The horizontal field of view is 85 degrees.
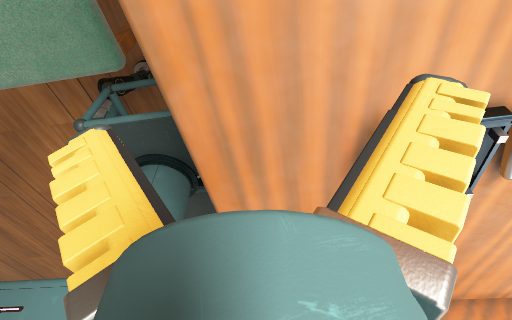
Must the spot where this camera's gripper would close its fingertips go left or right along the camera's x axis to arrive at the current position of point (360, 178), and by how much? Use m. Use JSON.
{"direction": "right", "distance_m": 0.026}

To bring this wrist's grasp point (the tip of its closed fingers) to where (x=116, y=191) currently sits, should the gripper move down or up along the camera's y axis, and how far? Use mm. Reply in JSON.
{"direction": "down", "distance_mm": 21}

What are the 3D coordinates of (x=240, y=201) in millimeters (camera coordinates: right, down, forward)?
(-26, 69, 468)

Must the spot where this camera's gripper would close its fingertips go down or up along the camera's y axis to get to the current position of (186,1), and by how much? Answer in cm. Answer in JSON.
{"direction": "up", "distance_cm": 13.3}

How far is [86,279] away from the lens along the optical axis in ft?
0.20

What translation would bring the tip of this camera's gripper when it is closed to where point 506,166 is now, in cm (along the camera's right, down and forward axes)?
(33.3, 2.1, 25.6)

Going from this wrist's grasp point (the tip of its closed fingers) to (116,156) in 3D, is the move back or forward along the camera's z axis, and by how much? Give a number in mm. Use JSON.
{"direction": "back", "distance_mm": 22}

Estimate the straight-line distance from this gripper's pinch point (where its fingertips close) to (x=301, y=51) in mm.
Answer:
201

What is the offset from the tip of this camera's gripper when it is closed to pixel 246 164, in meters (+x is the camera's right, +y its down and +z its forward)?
(-0.014, 0.018, 0.287)

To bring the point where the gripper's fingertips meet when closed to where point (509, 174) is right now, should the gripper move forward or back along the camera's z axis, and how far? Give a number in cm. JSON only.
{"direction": "forward", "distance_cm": 26.0}

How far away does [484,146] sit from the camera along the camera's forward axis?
0.34 m

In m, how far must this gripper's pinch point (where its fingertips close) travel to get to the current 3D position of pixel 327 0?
0.20

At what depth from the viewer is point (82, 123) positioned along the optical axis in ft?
2.21

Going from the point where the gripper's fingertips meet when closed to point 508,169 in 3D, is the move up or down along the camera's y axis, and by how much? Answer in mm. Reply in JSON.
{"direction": "down", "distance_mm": 25}

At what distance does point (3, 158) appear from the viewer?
147.7cm

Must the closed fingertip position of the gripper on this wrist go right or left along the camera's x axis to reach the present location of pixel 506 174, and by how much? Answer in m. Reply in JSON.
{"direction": "right", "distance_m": 0.339}

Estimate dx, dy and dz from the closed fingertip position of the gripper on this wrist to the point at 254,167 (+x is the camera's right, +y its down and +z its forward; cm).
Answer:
(-0.2, 2.3, 29.1)

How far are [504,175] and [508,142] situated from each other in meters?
0.06
